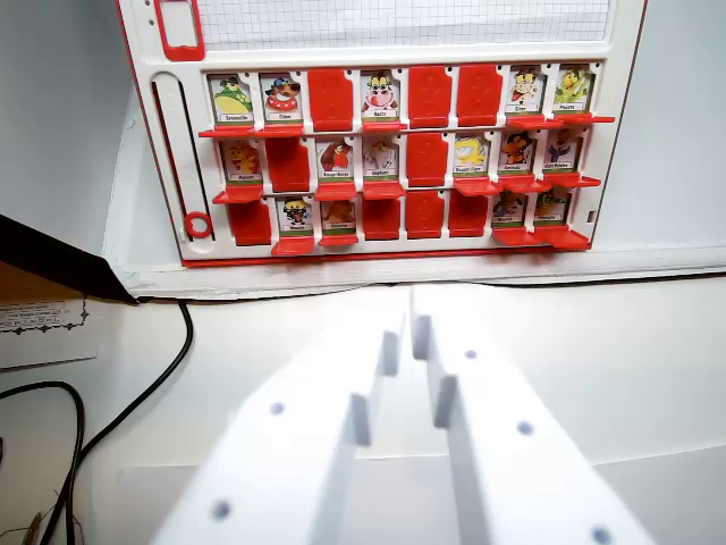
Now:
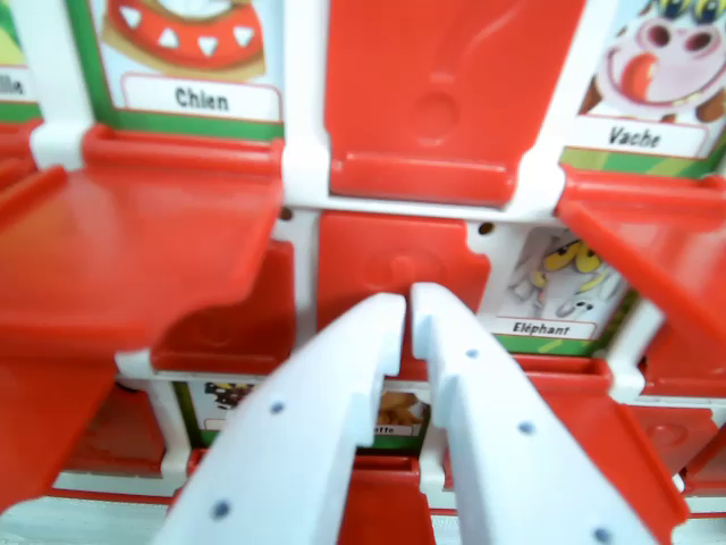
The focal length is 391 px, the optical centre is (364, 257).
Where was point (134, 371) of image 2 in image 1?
[267, 193]
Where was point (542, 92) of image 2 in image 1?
[351, 105]
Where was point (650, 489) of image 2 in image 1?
[399, 193]
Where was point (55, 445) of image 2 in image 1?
[256, 196]
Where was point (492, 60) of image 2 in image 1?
[340, 101]
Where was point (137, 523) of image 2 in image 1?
[259, 278]
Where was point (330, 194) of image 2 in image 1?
[314, 132]
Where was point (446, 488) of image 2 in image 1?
[366, 241]
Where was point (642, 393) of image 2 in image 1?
[410, 186]
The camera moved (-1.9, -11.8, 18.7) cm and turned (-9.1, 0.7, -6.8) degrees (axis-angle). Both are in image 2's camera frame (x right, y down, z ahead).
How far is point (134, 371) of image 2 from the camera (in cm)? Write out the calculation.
In image 1: (267, 193)
Lens distortion: small
With the camera's turn undone = (267, 193) rotated by (9.1, -0.7, 6.8) degrees = (270, 115)
Parallax in y = 115 - 371 = -256 px
Pixels from centre = 115 - 257 = -142 px
Depth = (focal length * move down - pixels from centre * move ahead) / parallax = (391 * (-11.8) - (-142) * 18.7) / (-256) = (-4613.8 - (-2655.4)) / (-256) = -1958.4 / (-256) = 7.7 cm
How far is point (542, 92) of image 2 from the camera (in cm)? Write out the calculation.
In image 1: (351, 105)
Lens distortion: small
With the camera's turn undone = (351, 105) rotated by (9.1, -0.7, 6.8) degrees = (368, 27)
Parallax in x = 368 - 542 = -174 px
Pixels from centre = 368 - 364 = 4 px
Depth = (focal length * move right - pixels from centre * move ahead) / parallax = (391 * (-1.9) - 4 * 18.7) / (-174) = (-742.9 - 74.8) / (-174) = -817.7 / (-174) = 4.7 cm
